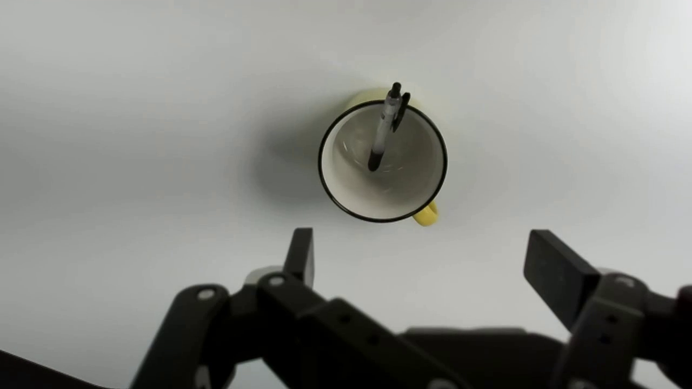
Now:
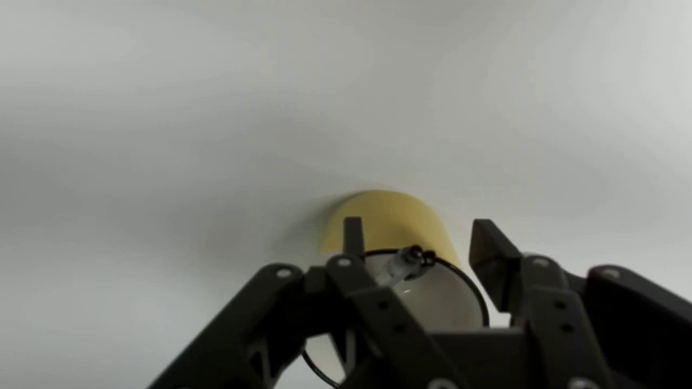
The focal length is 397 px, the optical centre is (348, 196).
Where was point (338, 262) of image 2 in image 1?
on the gripper
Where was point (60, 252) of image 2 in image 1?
[144, 128]
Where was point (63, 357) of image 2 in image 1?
[136, 218]
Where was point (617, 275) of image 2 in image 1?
on the gripper
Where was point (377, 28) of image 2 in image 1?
out of view
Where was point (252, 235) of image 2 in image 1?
[285, 120]
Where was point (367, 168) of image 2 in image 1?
[372, 68]
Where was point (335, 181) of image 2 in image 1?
[349, 78]
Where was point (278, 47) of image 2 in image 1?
out of view
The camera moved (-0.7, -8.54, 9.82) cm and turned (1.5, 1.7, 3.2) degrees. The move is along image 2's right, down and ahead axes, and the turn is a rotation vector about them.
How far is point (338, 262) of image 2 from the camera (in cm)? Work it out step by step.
Match in image 1: it moves with the camera, so can't triangulate
Depth ≈ 12.5 cm
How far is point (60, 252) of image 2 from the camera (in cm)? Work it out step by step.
Match in image 1: (144, 128)
Lens distortion: small
Without the rotation = (144, 128) rotated by (-1.5, -1.7, -3.2) degrees = (126, 150)
Shift in y = 150 - 252 = -102 px
Pixels from centre = 150 - 196 = -46 px
Depth = (focal length × move down - pixels from centre × move ahead) / shift = (397 × (-8.54) - (-46) × 9.82) / (-102) = (-3390.38 - (-451.72)) / (-102) = -2938.66 / (-102) = 28.8 cm
